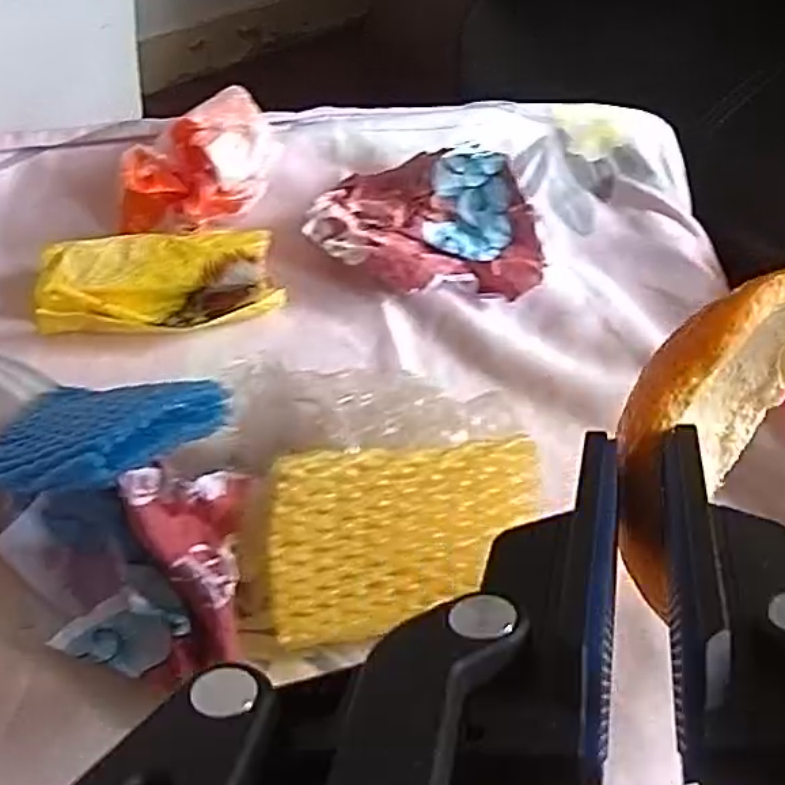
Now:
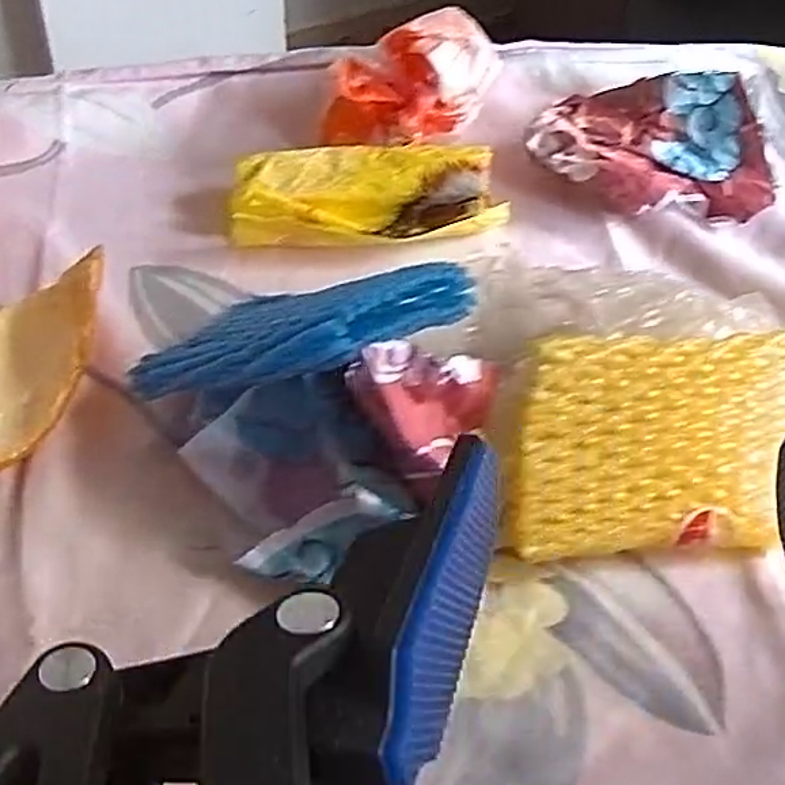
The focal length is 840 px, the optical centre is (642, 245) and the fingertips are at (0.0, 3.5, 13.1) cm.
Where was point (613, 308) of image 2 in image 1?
[356, 416]
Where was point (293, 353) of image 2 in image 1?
[72, 471]
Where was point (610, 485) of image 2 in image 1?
[351, 582]
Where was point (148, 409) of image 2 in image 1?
out of view
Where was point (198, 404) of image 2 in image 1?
[8, 499]
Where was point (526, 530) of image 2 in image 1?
[280, 621]
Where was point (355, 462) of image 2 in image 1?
[131, 561]
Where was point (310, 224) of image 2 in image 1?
[102, 317]
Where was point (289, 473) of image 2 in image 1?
[86, 562]
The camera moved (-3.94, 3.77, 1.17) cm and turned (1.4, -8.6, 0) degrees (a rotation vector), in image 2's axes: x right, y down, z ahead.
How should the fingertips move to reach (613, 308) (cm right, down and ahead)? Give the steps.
Same point in image 1: (356, 416)
Lens distortion: too large to triangulate
Estimated depth ≈ 22.2 cm
Right of the camera = (x − centre x) × depth / focal length = (613 − 642) × 22.2 / 840 = -0.8 cm
Down from the camera = (y − centre y) × depth / focal length = (308 − 245) × 22.2 / 840 = 1.7 cm
From the fingertips = (right, down, depth) − fingertips = (-0.8, 1.7, 22.2) − (0.0, 3.5, 13.1) = (-0.8, -1.8, 9.1) cm
Between the fingers? no
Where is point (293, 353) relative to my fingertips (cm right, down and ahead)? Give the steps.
Same point in image 1: (72, 471)
Lens distortion: too large to triangulate
Estimated depth ≈ 18.3 cm
Right of the camera ≈ -8.2 cm
Down from the camera ≈ 2.5 cm
From the fingertips = (right, down, depth) − fingertips = (-8.2, 2.5, 18.3) − (0.0, 3.5, 13.1) = (-8.2, -1.0, 5.2) cm
Between the fingers? no
